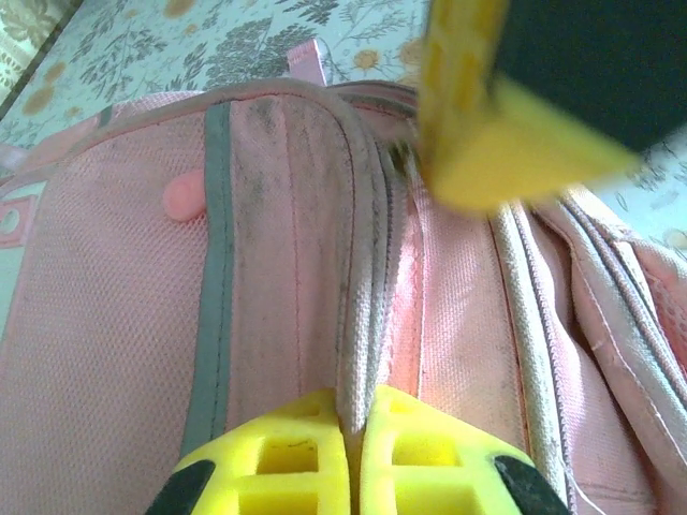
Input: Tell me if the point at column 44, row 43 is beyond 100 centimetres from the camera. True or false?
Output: False.
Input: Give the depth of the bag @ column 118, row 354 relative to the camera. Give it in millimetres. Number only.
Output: 123
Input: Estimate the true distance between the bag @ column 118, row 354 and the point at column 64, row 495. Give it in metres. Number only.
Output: 0.041
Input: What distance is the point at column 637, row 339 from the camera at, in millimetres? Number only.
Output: 114
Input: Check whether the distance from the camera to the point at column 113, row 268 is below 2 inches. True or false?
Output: False.
